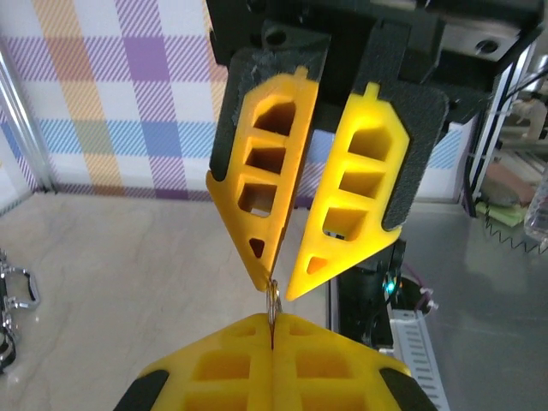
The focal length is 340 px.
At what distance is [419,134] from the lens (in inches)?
3.55

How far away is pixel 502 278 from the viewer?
1.800ft

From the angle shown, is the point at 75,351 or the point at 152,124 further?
the point at 152,124

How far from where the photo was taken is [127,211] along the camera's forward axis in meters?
0.74

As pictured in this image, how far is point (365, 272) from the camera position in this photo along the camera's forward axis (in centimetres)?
46.4

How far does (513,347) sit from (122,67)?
2.796 feet

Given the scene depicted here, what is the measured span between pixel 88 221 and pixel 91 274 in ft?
0.60

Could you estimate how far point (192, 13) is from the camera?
25.46 inches

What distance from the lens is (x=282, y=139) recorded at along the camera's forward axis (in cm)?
9.4

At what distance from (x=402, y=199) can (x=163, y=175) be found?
2.689 feet

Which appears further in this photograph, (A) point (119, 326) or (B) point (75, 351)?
(A) point (119, 326)

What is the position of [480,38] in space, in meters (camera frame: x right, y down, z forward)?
(0.063, -0.050, 0.098)

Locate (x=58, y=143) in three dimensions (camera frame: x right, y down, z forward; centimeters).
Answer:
(-53.1, -16.0, 84.0)

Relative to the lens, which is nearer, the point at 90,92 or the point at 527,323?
the point at 527,323

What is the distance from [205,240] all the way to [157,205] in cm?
18.8

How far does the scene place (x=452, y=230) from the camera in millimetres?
663

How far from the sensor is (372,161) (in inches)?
3.60
